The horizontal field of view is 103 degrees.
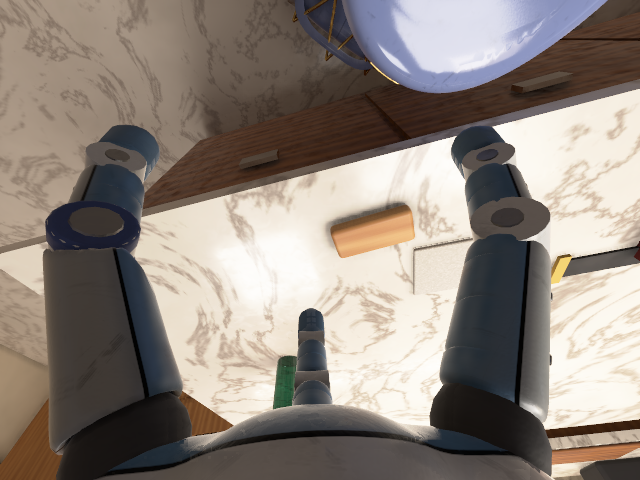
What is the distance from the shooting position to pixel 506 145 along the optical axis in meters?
0.089

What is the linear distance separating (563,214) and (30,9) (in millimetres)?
1689

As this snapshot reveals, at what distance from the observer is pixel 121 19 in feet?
3.019

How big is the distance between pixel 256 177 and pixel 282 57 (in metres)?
0.712

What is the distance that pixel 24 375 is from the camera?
2279 millimetres

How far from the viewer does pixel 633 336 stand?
0.683 m

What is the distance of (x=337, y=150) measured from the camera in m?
0.592

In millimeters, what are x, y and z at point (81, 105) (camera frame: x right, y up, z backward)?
(-1020, 575, -1086)

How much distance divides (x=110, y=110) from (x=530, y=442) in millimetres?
1538

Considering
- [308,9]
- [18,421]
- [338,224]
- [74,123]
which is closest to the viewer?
[338,224]

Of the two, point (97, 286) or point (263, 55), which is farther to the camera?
point (263, 55)

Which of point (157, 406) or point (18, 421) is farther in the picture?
point (18, 421)

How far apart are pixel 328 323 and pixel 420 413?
0.740 metres

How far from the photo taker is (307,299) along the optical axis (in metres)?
0.538

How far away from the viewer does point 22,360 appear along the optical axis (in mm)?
2287

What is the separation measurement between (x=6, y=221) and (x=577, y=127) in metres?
2.371

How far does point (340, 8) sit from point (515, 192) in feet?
3.032

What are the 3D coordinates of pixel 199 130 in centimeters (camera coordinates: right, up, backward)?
(-55.3, 50.2, -116.5)

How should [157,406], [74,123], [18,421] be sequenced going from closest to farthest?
[157,406]
[74,123]
[18,421]

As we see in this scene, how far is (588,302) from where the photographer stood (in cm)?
58.0

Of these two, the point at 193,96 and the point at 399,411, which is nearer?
the point at 399,411

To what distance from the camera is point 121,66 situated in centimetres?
100.6

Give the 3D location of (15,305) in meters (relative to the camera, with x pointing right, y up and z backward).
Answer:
(-2.250, -0.484, -1.876)
